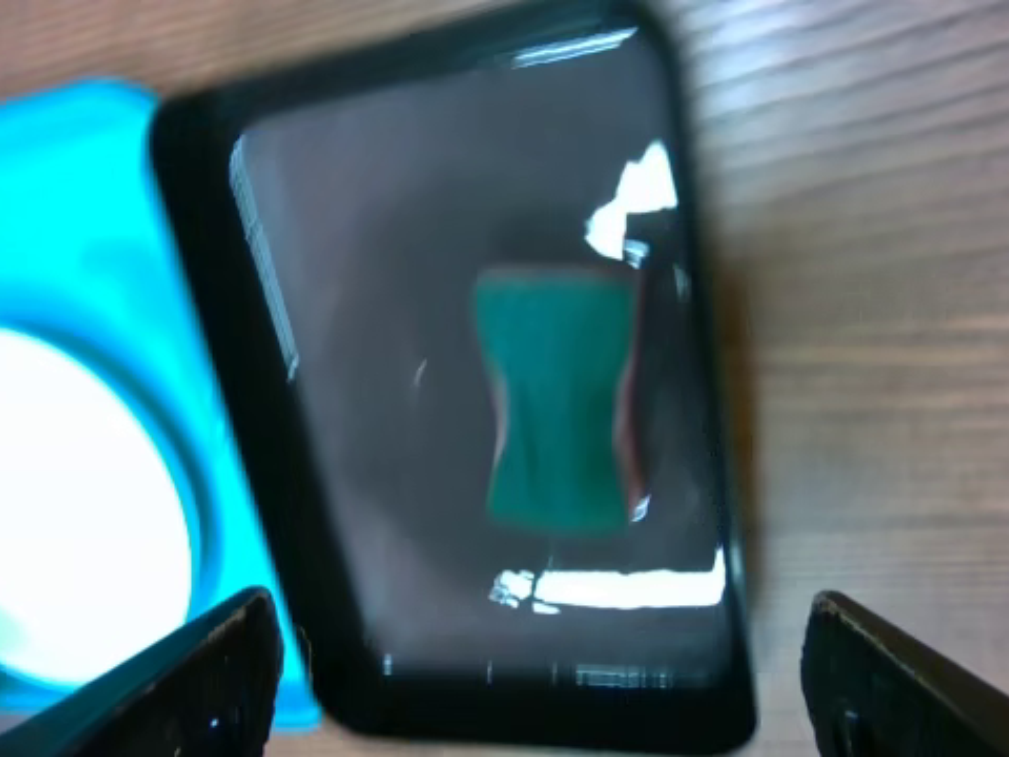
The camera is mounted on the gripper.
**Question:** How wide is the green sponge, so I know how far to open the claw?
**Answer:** 0.046 metres.

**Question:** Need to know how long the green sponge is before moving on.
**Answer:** 0.099 metres.

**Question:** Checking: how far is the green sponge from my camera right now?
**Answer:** 0.231 metres.

